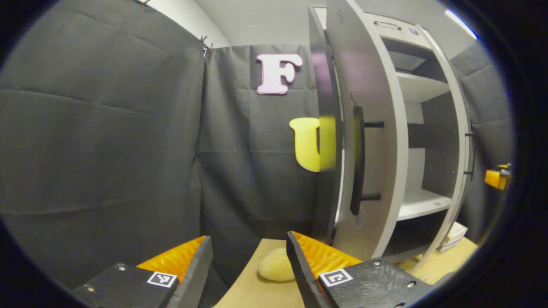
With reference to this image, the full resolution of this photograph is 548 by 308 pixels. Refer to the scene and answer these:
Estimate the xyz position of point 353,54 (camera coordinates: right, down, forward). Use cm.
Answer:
(15.3, -20.0, 25.3)

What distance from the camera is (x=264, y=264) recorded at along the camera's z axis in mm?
557

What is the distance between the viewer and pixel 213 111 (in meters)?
0.95

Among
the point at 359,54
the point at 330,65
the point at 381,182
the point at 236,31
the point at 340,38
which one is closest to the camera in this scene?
the point at 381,182

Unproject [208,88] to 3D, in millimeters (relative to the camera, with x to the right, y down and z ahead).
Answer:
(-391, -459, 973)

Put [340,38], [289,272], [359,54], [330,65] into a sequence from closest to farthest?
[359,54] → [340,38] → [330,65] → [289,272]

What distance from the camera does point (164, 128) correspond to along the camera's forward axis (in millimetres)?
695

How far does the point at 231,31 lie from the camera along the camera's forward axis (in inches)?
85.30

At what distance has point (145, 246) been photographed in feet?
1.64

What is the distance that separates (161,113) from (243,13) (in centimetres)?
229.4

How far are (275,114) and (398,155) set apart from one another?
835 millimetres

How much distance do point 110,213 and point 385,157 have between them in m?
0.76

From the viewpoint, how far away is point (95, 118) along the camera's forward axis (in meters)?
0.35

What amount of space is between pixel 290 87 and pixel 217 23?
7.240 ft

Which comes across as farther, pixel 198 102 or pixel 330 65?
pixel 198 102

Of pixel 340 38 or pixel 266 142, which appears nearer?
pixel 340 38

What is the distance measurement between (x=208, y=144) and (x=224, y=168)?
0.18 m

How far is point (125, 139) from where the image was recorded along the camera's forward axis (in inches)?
19.13

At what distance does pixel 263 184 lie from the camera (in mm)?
914

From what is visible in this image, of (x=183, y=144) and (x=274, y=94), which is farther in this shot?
(x=274, y=94)

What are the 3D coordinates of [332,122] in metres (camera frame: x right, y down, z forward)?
(0.151, -0.088, 0.431)

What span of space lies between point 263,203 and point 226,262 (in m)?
0.56

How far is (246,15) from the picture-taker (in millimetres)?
1774
